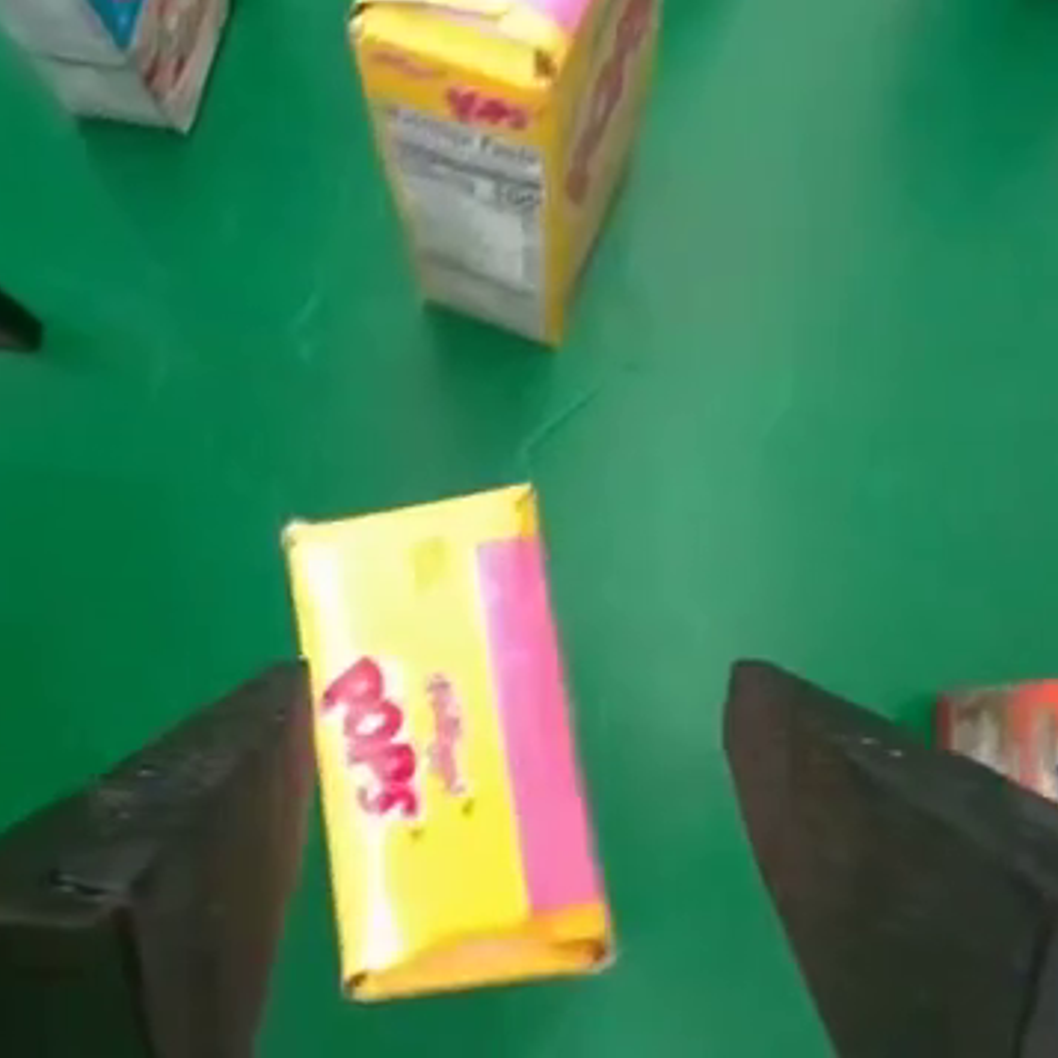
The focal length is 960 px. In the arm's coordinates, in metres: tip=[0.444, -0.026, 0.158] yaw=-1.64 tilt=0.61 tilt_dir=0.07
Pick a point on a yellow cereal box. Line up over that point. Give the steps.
Yellow cereal box: pixel (463, 860)
Spot straight below the gripper: (526, 717)
Error right in the image ≈ -0.009 m
Error up in the image ≈ -0.020 m
Image right, in the arm's axes = (cos(yaw), sin(yaw)) = (cos(-1.64), sin(-1.64)) = (-0.069, -0.998)
Image up, in the arm's axes = (-sin(yaw), cos(yaw)) = (0.998, -0.069)
Move = error right * image right + error up * image up = -0.009 * (-0.069, -0.998) + (-0.020) * (0.998, -0.069) = (-0.019, 0.010) m
New position = tip + move = (0.444, -0.026) + (-0.019, 0.010) = (0.425, -0.016) m
Length of the move = sqrt((-0.019)^2 + 0.010^2) = 0.021 m
Already lined up (within 0.02 m)? 0.021 >= 0.02, so no
